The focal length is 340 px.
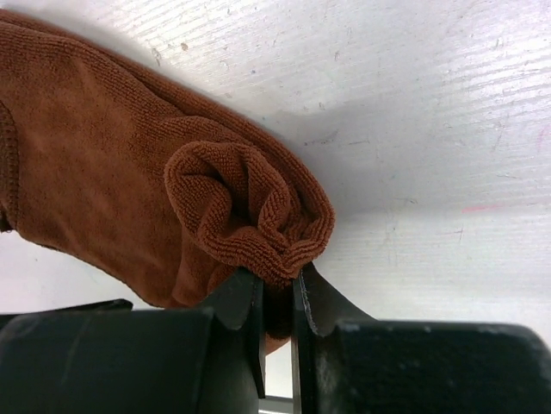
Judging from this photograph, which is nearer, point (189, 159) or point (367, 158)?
point (189, 159)

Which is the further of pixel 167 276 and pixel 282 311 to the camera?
pixel 167 276

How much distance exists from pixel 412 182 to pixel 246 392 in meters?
0.11

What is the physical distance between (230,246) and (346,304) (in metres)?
0.05

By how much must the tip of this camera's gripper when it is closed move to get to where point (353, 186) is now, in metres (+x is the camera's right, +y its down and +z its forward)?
(0.034, -0.030, 0.006)

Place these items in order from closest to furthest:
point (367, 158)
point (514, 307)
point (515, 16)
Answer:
point (515, 16), point (367, 158), point (514, 307)

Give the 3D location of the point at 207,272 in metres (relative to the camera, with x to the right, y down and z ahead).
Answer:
(-0.036, 0.029, 0.165)

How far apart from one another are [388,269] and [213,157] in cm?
10.9

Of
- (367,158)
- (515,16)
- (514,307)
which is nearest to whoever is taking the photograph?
(515,16)

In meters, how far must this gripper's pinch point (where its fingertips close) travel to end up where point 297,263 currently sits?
0.04

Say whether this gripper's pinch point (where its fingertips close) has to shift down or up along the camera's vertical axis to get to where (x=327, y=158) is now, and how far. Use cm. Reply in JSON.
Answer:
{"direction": "up", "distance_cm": 4.2}

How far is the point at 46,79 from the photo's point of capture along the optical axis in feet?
0.52

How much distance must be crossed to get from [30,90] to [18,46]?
0.02 m

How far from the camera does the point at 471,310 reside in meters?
0.18

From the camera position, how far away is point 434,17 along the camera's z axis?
0.11 meters

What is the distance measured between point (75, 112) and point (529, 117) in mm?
195

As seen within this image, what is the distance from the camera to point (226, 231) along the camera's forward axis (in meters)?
0.13

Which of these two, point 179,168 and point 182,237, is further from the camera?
point 182,237

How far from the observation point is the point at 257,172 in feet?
0.42

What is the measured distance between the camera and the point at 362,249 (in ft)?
0.57

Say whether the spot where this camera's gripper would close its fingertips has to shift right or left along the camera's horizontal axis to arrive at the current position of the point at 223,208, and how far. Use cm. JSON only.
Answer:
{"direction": "left", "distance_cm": 2.1}

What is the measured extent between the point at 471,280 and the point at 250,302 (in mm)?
131

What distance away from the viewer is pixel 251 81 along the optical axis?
0.464ft

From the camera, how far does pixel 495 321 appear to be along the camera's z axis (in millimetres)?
33

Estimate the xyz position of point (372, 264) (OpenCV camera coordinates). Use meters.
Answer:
(0.047, 0.027, 0.178)

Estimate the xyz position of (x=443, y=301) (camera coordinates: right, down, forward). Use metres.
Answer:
(0.086, 0.047, 0.178)

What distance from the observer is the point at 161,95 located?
152 millimetres
